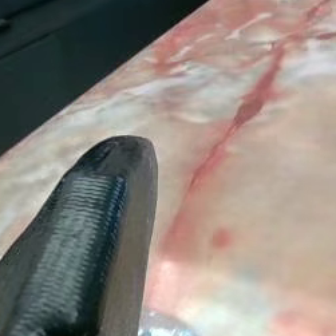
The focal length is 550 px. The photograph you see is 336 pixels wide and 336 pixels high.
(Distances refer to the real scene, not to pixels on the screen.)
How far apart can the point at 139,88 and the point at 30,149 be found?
10.3 centimetres

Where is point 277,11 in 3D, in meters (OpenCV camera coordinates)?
(0.113, -0.162, 0.542)

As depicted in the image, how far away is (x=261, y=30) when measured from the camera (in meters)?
0.499

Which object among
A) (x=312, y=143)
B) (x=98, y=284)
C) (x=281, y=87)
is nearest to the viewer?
(x=98, y=284)

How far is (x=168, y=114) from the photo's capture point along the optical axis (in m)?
0.390

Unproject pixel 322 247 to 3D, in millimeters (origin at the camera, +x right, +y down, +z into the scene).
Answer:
(71, 36, 249)

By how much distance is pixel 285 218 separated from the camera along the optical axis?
0.889 ft

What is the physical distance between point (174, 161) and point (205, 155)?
1.9 centimetres

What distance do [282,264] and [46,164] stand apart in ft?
0.597

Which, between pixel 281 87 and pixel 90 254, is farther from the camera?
pixel 281 87

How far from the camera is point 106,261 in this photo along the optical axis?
0.065 m

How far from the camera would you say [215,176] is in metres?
0.313

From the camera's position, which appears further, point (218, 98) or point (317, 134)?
point (218, 98)

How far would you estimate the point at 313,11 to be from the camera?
522 millimetres

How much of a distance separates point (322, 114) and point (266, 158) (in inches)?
2.33

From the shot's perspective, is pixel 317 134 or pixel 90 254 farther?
pixel 317 134

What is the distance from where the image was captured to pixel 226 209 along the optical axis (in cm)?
28.6

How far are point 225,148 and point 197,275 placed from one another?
0.108 m

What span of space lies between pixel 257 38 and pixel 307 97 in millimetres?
134

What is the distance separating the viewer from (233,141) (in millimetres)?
342

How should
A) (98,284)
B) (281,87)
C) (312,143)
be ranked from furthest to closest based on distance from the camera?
(281,87) → (312,143) → (98,284)

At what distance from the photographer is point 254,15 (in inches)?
21.34

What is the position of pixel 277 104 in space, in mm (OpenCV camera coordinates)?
(76, -44, 370)
